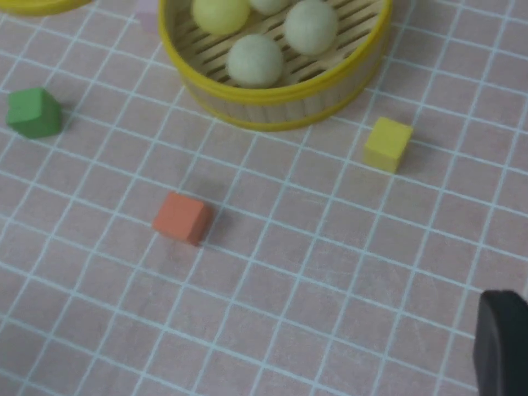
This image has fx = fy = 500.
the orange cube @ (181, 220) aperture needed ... 0.045 m
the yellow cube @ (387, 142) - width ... 0.034 m
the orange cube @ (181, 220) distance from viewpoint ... 0.449 m
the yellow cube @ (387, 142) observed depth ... 0.447 m
